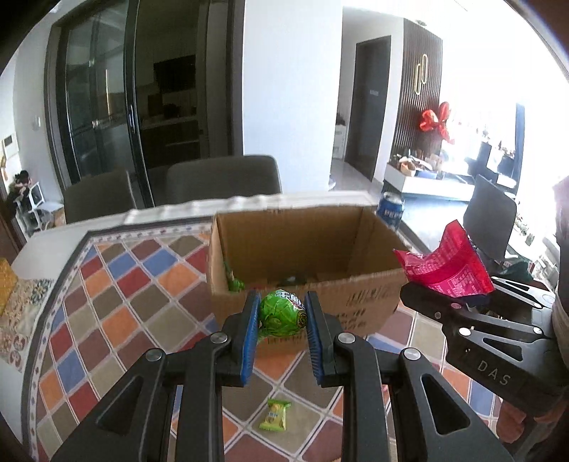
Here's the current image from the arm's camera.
Q1. Which is the more distant of the spot at 104,242 and the spot at 159,291?
A1. spot at 104,242

Q2. Which object has the greater depth, the spot at 200,133 or the spot at 179,85?
A2. spot at 179,85

Q3. So how far away from us is the spot at 227,201 in this picture in mm?
A3. 618

Q4. Figure out whether the spot at 284,317 or the spot at 254,169 is nearer the camera.
A4. spot at 284,317

Q5. How far is the spot at 179,85 to the spot at 254,169 in mm?
A5. 2969

Q6. How far is the spot at 159,291 from the spot at 284,317 in mm?
A6. 343

